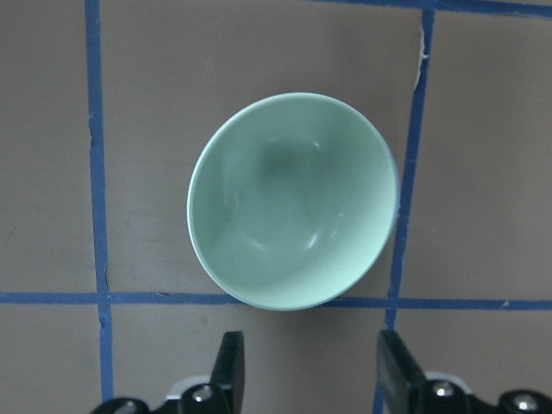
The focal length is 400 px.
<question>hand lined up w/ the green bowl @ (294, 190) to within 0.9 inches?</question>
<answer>no</answer>
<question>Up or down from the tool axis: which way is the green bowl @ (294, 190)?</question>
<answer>up</answer>
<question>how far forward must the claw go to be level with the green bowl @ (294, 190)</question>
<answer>6.0 inches</answer>
